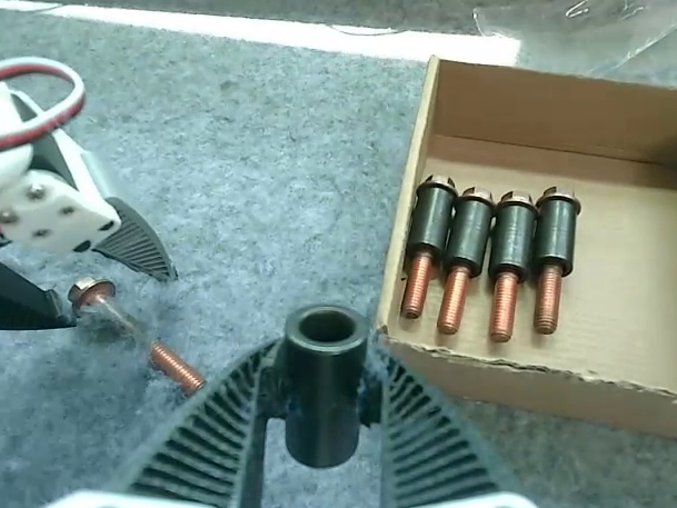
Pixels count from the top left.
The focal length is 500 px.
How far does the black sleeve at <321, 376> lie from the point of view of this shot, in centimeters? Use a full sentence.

The estimated depth of the black sleeve at <321, 376> from the camera is 11.0 cm.

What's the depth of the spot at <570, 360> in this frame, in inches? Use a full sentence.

Along the camera's viewing axis, the spot at <570, 360> is 8.4 in out.

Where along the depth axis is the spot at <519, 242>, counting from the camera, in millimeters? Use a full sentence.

The spot at <519, 242> is at a depth of 226 mm.

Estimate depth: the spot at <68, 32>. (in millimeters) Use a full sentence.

In this image, the depth of the spot at <68, 32> is roughly 352 mm.

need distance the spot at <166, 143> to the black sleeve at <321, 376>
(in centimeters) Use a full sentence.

The spot at <166, 143> and the black sleeve at <321, 376> sit about 22.2 cm from each other.

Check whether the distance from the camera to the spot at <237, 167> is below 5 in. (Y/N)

N.

